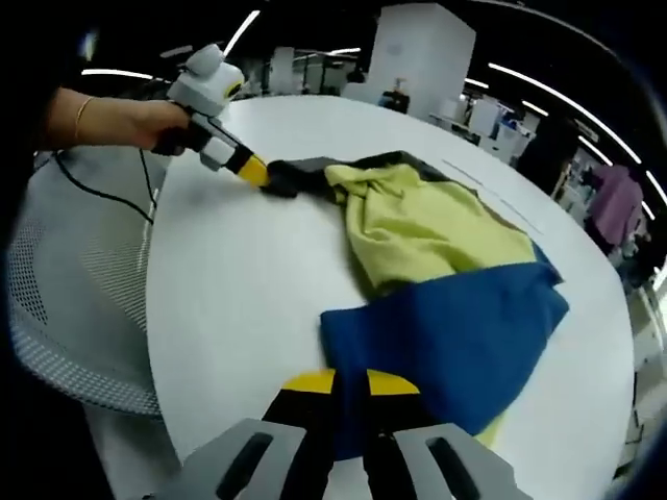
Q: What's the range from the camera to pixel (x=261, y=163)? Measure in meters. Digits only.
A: 0.213
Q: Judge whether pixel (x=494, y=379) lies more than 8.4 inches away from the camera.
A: No.
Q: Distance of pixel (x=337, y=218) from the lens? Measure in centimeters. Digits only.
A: 21.6
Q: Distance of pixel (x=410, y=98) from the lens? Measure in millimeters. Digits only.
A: 2038
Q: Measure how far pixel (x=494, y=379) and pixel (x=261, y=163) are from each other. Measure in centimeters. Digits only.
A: 28.5
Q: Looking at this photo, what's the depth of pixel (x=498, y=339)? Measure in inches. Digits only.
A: 4.5
